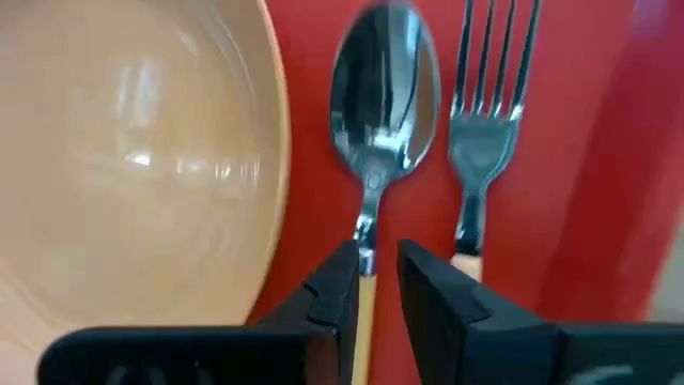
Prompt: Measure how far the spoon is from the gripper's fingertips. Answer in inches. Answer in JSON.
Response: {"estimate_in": 2.4}

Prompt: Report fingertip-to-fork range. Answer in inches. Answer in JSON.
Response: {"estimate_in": 2.1}

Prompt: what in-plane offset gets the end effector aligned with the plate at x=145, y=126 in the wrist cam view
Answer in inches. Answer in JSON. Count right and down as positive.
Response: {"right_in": -4.3, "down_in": -1.1}

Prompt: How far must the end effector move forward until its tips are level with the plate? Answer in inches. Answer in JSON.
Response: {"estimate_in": 2.9}

